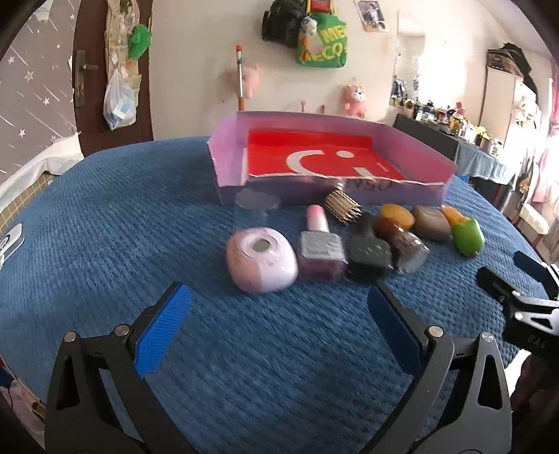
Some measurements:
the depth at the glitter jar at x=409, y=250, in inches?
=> Depth: 5.6 in.
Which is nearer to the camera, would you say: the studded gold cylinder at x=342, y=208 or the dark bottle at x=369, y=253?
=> Should be the dark bottle.
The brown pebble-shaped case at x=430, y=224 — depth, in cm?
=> The depth is 18.4 cm.
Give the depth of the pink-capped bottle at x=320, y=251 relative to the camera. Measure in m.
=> The pink-capped bottle at x=320, y=251 sits about 0.145 m away.
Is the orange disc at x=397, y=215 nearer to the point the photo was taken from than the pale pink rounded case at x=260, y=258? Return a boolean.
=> false
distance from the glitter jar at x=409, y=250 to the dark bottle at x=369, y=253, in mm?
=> Around 35 mm.
